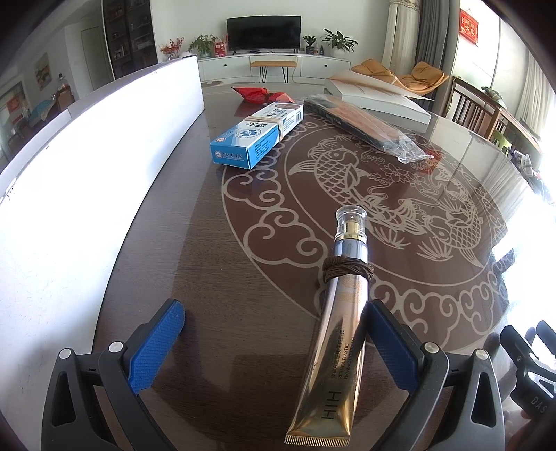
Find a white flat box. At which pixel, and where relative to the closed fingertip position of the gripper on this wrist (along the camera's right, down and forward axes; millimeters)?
(377, 99), offset (193, -292, 166)

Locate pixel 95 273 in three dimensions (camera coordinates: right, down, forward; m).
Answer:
(-0.121, 0.023, 0.108)

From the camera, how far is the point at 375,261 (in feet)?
0.443

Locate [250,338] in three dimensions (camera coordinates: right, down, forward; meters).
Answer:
(-0.012, 0.054, 0.108)

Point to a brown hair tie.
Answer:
[348,271]

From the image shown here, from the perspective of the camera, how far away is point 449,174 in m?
0.207

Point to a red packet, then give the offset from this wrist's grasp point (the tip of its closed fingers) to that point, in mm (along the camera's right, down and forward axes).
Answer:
(259, 94), offset (-20, -263, 152)

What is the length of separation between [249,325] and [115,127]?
170 millimetres

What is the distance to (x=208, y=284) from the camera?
126 mm

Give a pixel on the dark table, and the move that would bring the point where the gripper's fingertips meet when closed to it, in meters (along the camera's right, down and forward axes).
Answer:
[215,243], offset (-0.038, -0.032, 0.013)

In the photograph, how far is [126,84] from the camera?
109 millimetres

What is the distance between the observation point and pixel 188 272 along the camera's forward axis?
0.131 m

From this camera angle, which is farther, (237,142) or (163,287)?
(237,142)

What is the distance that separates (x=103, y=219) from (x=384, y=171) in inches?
10.12

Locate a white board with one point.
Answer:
(87, 167)

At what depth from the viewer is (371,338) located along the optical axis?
3.75 inches

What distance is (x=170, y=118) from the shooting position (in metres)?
0.195

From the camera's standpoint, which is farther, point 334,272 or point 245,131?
point 245,131

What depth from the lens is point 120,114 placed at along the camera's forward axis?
11.4 centimetres

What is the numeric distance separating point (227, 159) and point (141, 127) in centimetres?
9.0

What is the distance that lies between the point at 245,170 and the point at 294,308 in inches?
5.17

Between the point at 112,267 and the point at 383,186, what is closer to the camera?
the point at 112,267

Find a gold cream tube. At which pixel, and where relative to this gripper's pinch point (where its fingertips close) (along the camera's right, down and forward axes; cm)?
(339,333), offset (3.2, 1.0, -4.0)
